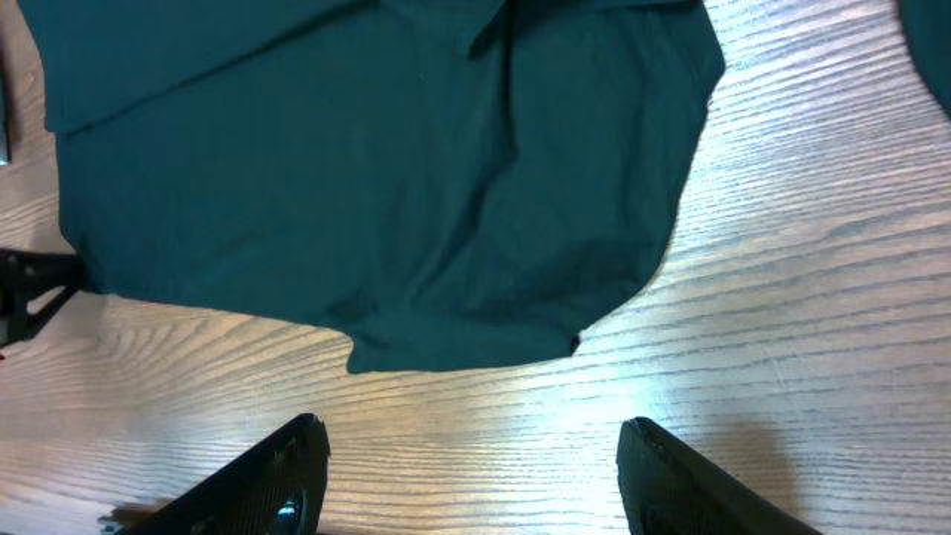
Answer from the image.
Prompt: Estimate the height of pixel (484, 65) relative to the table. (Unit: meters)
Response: 0.018m

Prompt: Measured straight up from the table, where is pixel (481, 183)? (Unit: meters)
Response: 0.018m

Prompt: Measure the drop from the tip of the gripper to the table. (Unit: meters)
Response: 0.212m

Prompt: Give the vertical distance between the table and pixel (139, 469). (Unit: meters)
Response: 0.000m

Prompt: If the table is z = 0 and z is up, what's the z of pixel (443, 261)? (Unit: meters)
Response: 0.024m

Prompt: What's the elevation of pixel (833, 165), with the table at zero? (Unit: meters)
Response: 0.000m

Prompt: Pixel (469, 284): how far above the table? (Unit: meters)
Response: 0.020m

